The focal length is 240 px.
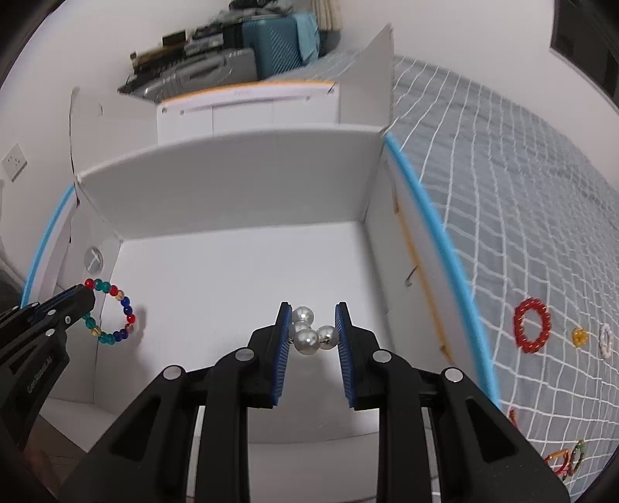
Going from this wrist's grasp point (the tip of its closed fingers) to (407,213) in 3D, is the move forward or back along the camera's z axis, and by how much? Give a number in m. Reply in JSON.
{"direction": "forward", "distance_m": 0.027}

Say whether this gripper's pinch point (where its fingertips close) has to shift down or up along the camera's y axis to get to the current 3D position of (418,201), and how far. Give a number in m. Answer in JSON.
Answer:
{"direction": "up", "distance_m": 0.069}

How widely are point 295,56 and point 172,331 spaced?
1.017 meters

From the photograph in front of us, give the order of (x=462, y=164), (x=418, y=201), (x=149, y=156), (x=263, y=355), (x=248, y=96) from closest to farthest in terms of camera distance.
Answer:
(x=263, y=355)
(x=418, y=201)
(x=149, y=156)
(x=248, y=96)
(x=462, y=164)

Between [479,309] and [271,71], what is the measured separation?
3.073ft

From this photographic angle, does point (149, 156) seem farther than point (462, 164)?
No

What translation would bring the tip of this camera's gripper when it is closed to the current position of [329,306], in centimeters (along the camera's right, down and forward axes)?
(1.1, 1.4, 8.7)

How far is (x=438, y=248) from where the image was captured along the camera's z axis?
120mm

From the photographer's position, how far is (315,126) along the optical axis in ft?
0.576

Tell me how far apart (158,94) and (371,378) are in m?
0.719

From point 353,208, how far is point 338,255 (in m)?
0.053

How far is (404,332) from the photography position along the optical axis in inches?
6.82

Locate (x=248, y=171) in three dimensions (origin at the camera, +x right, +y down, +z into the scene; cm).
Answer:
(-6.1, -7.3, 20.2)

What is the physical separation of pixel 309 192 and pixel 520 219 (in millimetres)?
368

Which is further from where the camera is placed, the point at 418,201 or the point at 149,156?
the point at 149,156

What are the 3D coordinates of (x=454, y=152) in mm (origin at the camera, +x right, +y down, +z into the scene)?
(291, -210, 410)

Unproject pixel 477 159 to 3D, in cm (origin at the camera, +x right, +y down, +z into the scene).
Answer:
(35.6, -20.5, 40.9)

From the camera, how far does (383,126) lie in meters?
0.178

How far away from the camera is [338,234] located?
26.2 cm

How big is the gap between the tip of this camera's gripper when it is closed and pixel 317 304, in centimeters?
8.9

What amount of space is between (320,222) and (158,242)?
20.4cm

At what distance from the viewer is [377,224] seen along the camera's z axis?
22.7cm

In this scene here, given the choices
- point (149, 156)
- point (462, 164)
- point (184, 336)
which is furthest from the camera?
point (462, 164)

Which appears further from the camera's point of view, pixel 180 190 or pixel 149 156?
pixel 180 190

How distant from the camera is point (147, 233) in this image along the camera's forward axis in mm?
245

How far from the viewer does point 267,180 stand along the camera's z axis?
213 mm

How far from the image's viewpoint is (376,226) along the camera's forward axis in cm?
22.8
